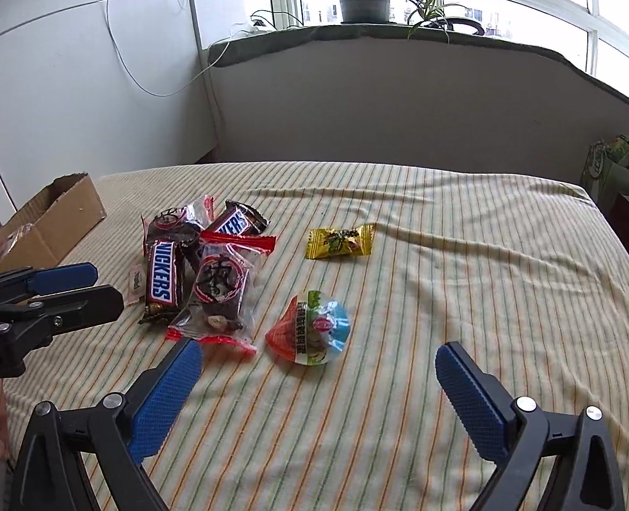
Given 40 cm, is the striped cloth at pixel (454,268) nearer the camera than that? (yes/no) Yes
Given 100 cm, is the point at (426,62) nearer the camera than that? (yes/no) Yes
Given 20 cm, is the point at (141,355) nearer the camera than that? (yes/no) Yes
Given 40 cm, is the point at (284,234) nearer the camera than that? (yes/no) Yes
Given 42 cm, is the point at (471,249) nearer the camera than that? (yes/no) Yes
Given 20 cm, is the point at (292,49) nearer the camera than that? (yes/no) No
